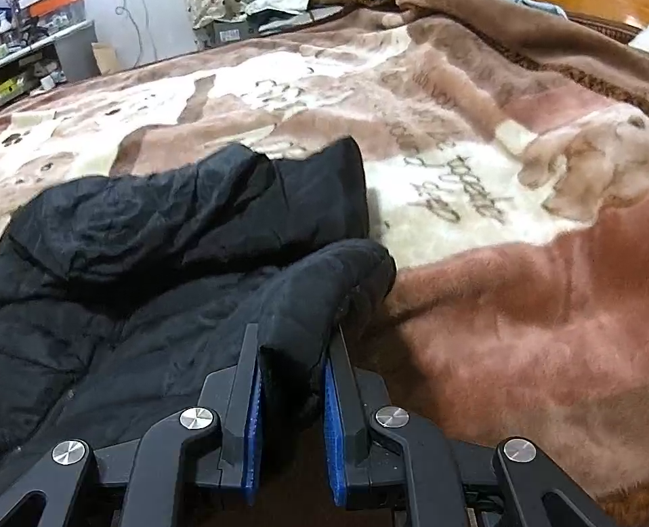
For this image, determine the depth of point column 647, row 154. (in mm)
about 348 mm

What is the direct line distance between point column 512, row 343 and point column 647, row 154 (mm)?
about 272 mm

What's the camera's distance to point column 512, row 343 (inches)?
about 12.6 in

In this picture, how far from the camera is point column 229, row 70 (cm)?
about 105.3 cm

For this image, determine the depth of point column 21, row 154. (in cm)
about 86.9 cm

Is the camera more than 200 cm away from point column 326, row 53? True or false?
false

